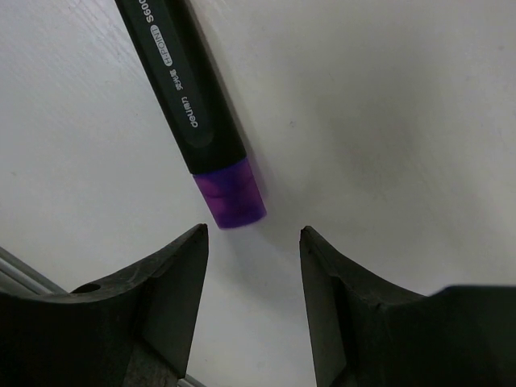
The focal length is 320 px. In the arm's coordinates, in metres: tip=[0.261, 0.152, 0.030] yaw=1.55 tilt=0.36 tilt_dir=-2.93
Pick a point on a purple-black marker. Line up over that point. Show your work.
Purple-black marker: pixel (160, 26)
Going straight down, the gripper lands at: (253, 227)
Offset right in the image ≈ -0.032 m
Offset up in the image ≈ 0.086 m
Image right, in the arm's axes = (cos(yaw), sin(yaw)) = (cos(1.55), sin(1.55)) = (0.021, 1.000)
Image up, in the arm's axes = (-sin(yaw), cos(yaw)) = (-1.000, 0.021)
Move = offset right × image right + offset up × image up = -0.032 × (0.021, 1.000) + 0.086 × (-1.000, 0.021) = (-0.087, -0.030) m
New position = tip + move = (0.261, 0.152) + (-0.087, -0.030) = (0.174, 0.122) m
Length of the move = √((-0.087)² + (-0.030)²) = 0.092 m
Lined up already (within 0.02 m)? 0.092 ≥ 0.02, so no
